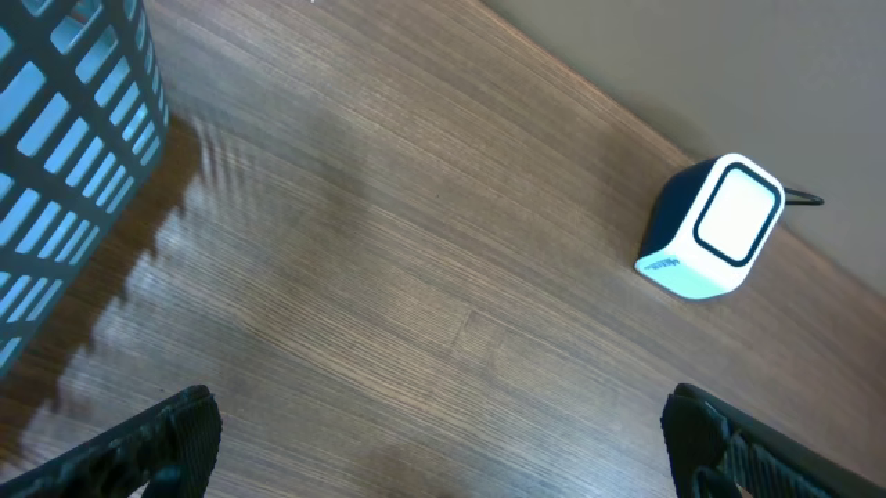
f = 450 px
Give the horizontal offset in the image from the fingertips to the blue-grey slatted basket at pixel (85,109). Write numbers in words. left one hundred sixty-three millimetres
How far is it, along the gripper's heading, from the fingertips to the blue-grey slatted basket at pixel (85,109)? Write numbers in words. one hundred thirty-eight millimetres
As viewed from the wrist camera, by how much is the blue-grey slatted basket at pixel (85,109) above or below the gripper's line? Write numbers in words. up forty-one millimetres
